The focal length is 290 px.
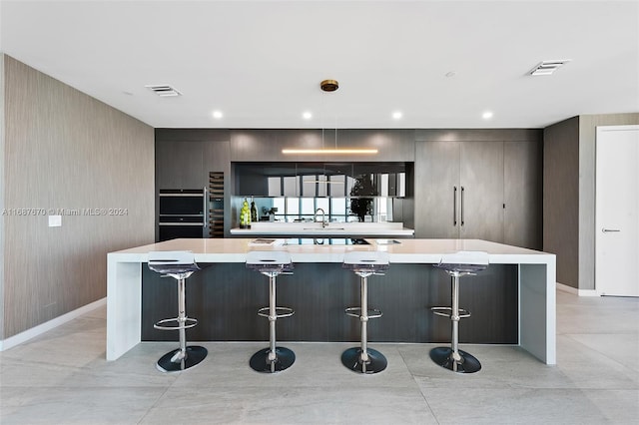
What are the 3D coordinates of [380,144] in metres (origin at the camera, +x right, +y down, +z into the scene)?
(1.00, -1.11, 4.76)

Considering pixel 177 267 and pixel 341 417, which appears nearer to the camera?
pixel 341 417

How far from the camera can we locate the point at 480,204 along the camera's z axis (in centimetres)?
473

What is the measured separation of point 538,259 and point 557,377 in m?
0.84

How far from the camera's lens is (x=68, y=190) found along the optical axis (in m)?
3.20

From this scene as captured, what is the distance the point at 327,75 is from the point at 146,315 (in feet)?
9.24

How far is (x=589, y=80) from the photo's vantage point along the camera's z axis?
2.98 meters

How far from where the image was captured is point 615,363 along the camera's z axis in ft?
7.62

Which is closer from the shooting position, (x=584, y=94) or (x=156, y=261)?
(x=156, y=261)

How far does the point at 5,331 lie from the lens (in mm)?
2561

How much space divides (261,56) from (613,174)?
4891 mm

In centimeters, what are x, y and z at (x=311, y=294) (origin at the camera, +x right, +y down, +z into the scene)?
(-8, 75, 266)

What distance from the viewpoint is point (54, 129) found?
3.02m

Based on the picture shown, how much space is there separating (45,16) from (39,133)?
53.0 inches

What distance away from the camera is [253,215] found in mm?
5211

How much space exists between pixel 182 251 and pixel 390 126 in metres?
3.65

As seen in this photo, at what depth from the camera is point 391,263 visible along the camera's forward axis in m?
2.59

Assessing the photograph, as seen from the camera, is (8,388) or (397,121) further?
(397,121)

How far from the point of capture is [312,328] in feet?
8.75

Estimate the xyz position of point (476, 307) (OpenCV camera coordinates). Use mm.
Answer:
(1414, 858, 2641)

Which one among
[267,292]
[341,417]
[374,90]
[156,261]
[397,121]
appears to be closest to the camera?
[341,417]

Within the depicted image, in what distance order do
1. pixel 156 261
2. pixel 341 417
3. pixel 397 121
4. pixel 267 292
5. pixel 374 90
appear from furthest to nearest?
pixel 397 121
pixel 374 90
pixel 267 292
pixel 156 261
pixel 341 417

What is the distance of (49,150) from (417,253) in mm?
3691
